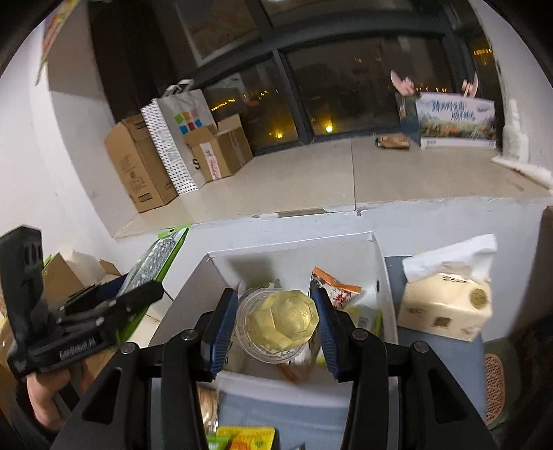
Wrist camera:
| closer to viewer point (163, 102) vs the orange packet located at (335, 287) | The orange packet located at (335, 287). |
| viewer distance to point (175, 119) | 65 cm. |
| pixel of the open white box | (294, 248) |
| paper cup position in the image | Not in the image. |
